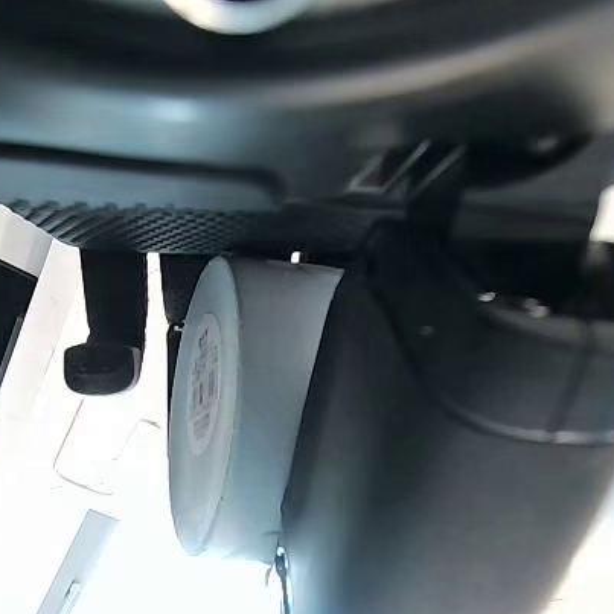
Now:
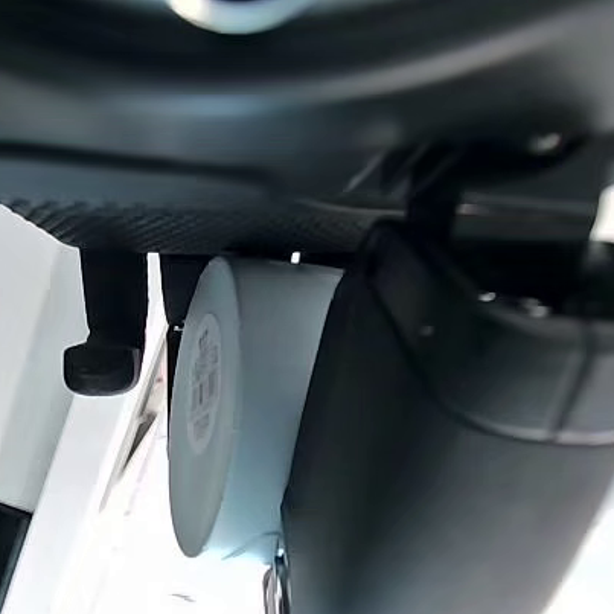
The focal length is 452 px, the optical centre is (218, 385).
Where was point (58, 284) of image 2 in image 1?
hidden
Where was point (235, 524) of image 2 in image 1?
moved
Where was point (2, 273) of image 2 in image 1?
hidden
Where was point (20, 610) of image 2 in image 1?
[27, 342]
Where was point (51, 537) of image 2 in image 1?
[52, 283]
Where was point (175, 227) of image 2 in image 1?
on the gripper
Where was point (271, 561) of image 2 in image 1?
on the gripper
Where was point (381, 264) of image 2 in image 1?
on the gripper
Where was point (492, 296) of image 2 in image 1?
on the gripper
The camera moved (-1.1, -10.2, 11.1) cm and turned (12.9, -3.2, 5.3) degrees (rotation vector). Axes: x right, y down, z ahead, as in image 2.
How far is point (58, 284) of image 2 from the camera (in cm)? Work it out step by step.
Match in image 1: hidden, so can't triangulate
Depth ~ 35.3 cm
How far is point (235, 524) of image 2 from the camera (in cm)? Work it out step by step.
Match in image 1: it moved, so can't triangulate
Depth ~ 7.8 cm
